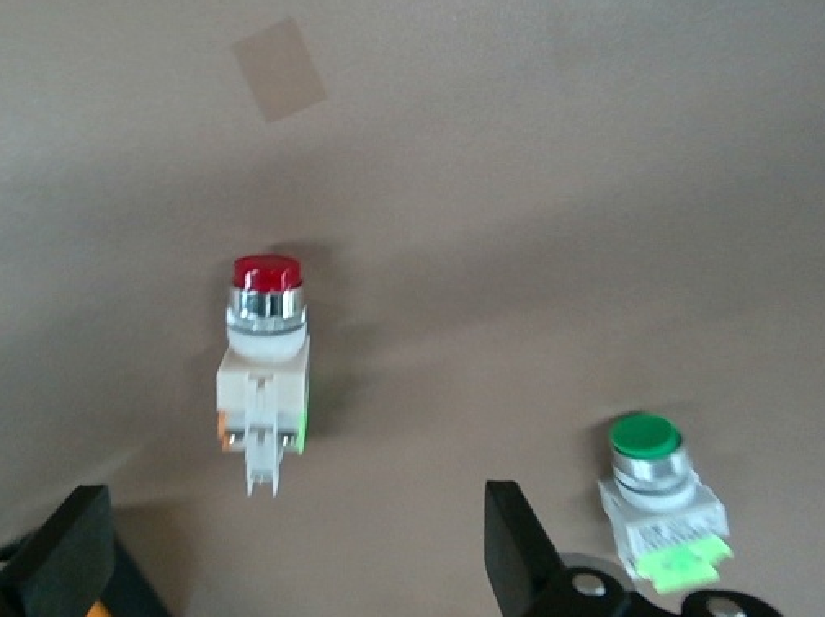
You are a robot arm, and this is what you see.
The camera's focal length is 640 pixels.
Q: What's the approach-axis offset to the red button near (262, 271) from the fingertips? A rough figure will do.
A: Around 0.06 m
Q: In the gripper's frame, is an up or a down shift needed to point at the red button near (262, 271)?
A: Up
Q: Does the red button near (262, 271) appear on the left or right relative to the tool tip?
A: Left
